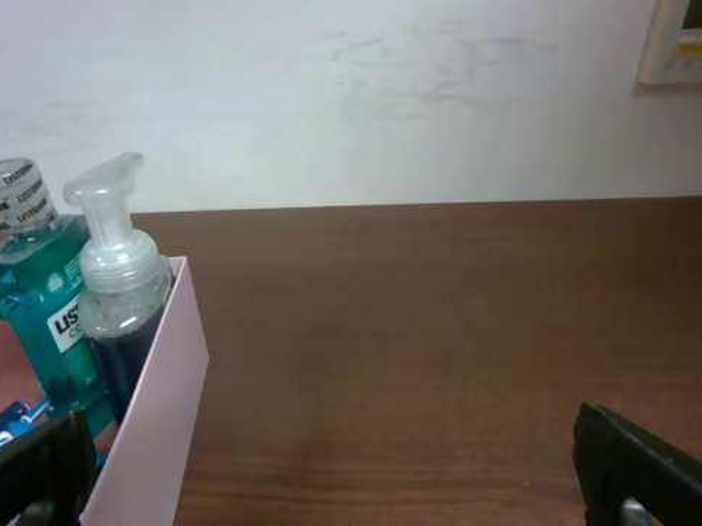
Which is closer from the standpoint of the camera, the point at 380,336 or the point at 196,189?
the point at 380,336

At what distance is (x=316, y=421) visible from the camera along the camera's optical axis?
31.5cm

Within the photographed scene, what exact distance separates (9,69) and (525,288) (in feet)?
2.050

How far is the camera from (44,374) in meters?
0.267

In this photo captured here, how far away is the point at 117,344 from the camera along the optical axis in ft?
0.820

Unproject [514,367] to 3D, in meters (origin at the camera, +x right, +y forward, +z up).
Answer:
(0.120, 0.359, -0.077)

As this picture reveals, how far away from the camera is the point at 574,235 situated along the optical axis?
21.31 inches

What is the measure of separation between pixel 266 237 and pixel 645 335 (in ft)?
1.248

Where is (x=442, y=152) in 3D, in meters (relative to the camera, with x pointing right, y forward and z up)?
(0.112, 0.594, 0.137)

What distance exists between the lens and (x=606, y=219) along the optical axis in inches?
22.56

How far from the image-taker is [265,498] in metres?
0.266

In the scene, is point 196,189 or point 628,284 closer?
point 628,284

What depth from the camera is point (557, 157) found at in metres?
0.600

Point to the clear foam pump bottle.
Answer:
(127,316)

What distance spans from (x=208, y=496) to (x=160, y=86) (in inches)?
18.32

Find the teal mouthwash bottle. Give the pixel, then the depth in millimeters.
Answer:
(24, 298), 237 millimeters

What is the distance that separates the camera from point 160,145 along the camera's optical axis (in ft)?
1.907

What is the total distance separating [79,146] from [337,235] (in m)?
0.351

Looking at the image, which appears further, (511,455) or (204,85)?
(204,85)
